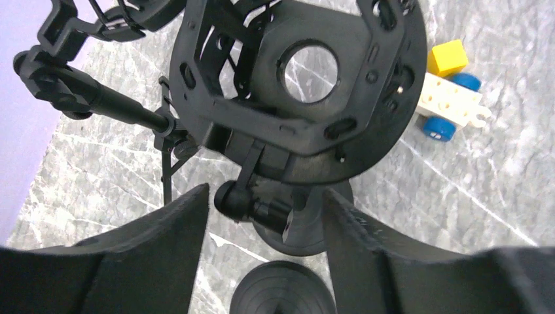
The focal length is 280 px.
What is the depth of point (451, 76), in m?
0.27
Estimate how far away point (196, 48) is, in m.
0.11
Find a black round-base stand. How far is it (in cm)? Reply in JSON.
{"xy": [280, 289], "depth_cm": 28.0}
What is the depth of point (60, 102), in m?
0.14
